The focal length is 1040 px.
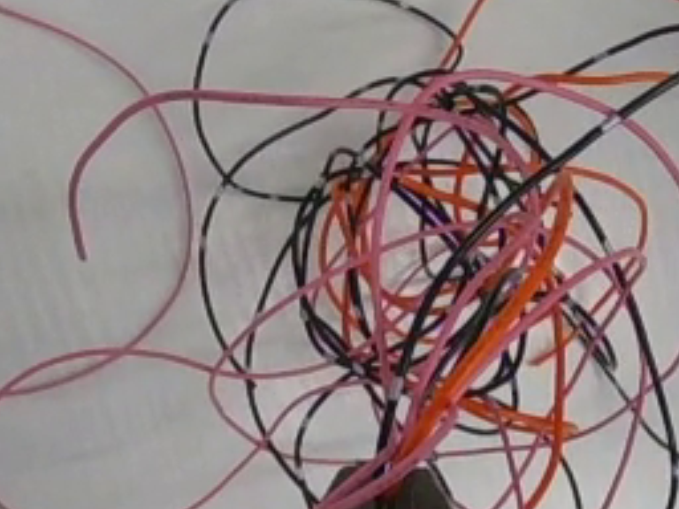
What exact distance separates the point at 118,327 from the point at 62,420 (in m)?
0.030

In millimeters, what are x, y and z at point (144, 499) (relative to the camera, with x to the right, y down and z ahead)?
(-56, 69, 285)

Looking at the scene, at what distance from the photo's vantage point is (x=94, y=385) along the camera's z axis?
0.932 feet

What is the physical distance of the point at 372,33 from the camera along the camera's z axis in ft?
0.996

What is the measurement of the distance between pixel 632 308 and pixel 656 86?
0.068m

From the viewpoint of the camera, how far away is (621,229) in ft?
1.037

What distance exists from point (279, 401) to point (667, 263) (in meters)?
0.128

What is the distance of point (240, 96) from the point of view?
29.4 centimetres

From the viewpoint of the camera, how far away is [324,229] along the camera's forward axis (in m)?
0.293

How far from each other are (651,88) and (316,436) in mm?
145

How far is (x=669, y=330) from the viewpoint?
0.318 m

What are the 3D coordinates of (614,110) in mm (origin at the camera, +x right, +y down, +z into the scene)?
(82, -43, 316)

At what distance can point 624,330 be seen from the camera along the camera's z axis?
0.315 m

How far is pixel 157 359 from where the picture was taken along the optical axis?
0.288 m

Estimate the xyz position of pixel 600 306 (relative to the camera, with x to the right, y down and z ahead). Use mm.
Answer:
(78, 16, 313)

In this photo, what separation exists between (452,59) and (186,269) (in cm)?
9.9

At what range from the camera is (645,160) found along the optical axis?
31.9 cm

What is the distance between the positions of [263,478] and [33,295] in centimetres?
8.1
